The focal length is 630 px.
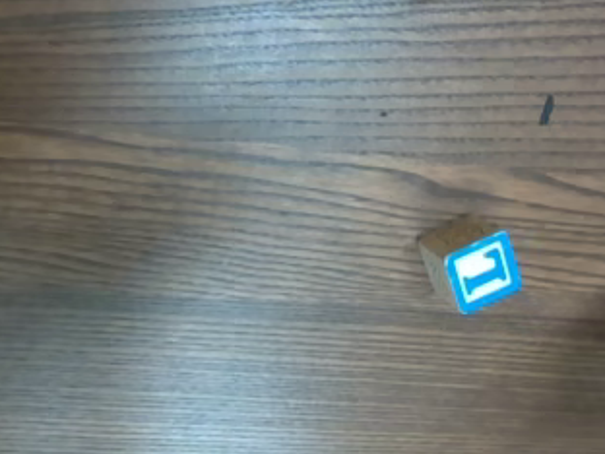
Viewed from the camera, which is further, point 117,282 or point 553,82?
point 553,82

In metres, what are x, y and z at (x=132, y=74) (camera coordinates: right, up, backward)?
(-0.071, 0.063, -0.259)

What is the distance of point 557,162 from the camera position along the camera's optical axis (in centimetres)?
31.4

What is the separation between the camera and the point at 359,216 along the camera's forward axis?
0.299 m

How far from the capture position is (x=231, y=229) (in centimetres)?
28.6

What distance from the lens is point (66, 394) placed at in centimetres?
28.8

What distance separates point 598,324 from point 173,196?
23.3 centimetres

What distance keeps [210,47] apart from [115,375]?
0.156 metres

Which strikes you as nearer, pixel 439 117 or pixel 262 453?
pixel 439 117

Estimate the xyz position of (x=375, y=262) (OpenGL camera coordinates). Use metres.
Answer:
(0.034, -0.018, -0.307)

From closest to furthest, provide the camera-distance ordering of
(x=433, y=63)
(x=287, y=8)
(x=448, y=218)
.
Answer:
1. (x=287, y=8)
2. (x=433, y=63)
3. (x=448, y=218)

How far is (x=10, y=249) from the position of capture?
0.868ft

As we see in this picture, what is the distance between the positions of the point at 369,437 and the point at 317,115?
0.171 metres

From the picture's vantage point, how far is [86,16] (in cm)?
25.0

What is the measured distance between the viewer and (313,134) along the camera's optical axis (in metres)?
0.283

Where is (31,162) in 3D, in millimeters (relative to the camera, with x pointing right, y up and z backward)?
(-114, 28, -258)

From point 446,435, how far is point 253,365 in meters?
0.118

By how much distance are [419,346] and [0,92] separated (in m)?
0.229

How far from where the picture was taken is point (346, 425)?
0.328 metres

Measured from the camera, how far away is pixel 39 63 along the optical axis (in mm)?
249

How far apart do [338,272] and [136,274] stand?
0.095m

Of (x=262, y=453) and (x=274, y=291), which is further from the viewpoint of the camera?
(x=262, y=453)

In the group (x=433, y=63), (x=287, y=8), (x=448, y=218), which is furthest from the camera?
(x=448, y=218)
